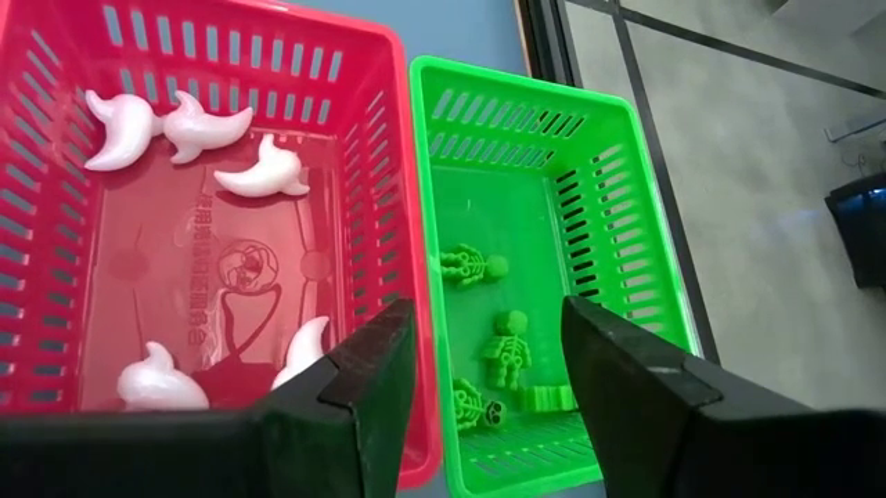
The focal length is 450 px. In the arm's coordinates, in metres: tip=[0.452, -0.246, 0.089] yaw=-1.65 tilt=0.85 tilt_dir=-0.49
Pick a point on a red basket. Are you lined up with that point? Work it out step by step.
Red basket: pixel (57, 208)
Where the gripper would land if it went straight down: (436, 346)
Gap right in the image ≈ -0.111 m
Gap up in the image ≈ 0.039 m
Image right, in the arm's axes = (cos(yaw), sin(yaw)) = (cos(-1.65), sin(-1.65)) = (-0.079, -0.997)
Image up, in the arm's axes = (-sin(yaw), cos(yaw)) = (0.997, -0.079)
Move = gap right * image right + gap up * image up = -0.111 * (-0.079, -0.997) + 0.039 * (0.997, -0.079) = (0.048, 0.108) m
New position = tip + move = (0.452, -0.246) + (0.048, 0.108) = (0.500, -0.138) m
Length of the move = sqrt(0.048^2 + 0.108^2) = 0.118 m
Lined up (within 0.02 m)? 0.118 >= 0.02, so no
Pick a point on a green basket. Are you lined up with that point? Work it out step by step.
Green basket: pixel (625, 220)
Where the gripper would land if it went straight down: (436, 346)
Gap right in the image ≈ 0.098 m
Gap up in the image ≈ 0.066 m
Image right, in the arm's axes = (cos(yaw), sin(yaw)) = (cos(-1.65), sin(-1.65)) = (-0.079, -0.997)
Image up, in the arm's axes = (-sin(yaw), cos(yaw)) = (0.997, -0.079)
Move = gap right * image right + gap up * image up = 0.098 * (-0.079, -0.997) + 0.066 * (0.997, -0.079) = (0.058, -0.103) m
New position = tip + move = (0.452, -0.246) + (0.058, -0.103) = (0.510, -0.349) m
Length of the move = sqrt(0.058^2 + (-0.103)^2) = 0.118 m
Lined up (within 0.02 m)? 0.118 >= 0.02, so no
